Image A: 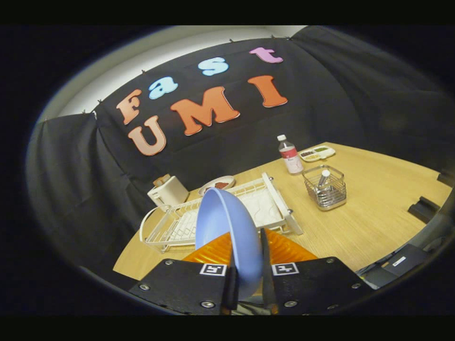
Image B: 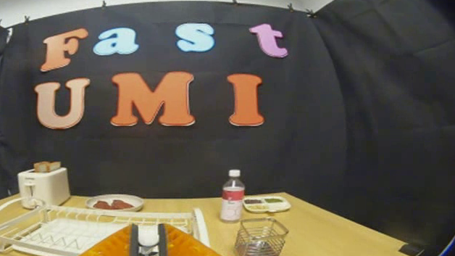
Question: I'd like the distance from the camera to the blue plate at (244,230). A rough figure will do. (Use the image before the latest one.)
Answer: 105 mm

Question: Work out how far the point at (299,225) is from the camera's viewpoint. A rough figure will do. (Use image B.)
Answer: 636 mm

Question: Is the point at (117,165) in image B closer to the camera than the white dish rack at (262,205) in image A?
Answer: no

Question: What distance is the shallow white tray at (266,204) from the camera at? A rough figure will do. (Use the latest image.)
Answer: 806 mm

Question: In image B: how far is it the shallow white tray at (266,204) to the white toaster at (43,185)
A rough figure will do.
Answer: 758 mm

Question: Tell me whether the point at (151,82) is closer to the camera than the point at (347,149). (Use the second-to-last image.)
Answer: no

